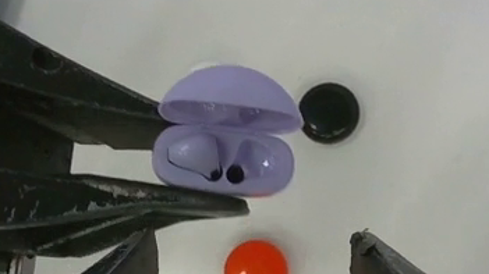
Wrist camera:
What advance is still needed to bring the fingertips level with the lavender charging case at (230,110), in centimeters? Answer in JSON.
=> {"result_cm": 4.5}
